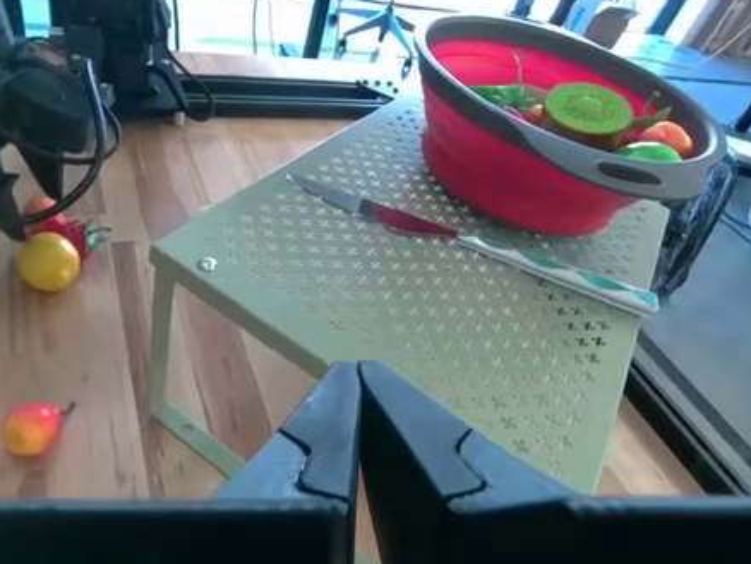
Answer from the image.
Question: An arrow in the image starts at the yellow lemon at (47, 256) and ends at the knife at (636, 300). Ignoring vertical movement, which way does it point, left or right?
Answer: Right

Question: Which direction, right or left in the image, do you nudge the yellow lemon at (47, 256) to move it farther from the knife at (636, 300)?
Answer: Left

